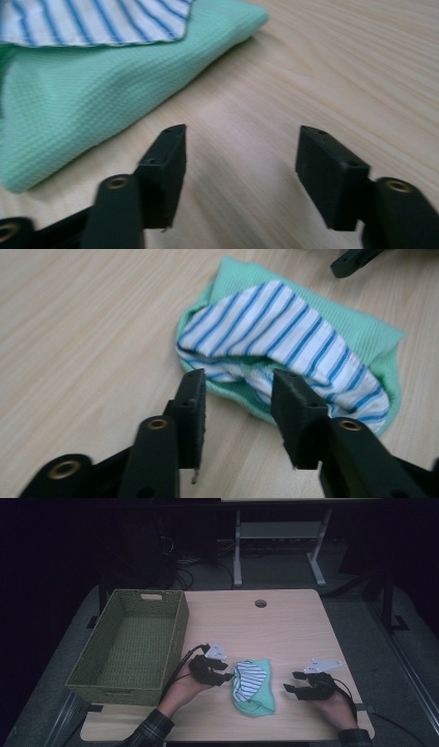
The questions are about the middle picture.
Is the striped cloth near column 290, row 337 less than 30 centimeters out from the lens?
Yes.

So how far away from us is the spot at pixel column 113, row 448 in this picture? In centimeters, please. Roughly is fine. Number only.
15

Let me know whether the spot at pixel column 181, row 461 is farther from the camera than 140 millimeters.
No.

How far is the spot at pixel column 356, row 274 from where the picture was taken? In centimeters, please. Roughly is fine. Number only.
23

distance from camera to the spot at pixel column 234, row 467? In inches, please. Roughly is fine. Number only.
6

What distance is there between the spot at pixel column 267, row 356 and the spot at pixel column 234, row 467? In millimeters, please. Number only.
78

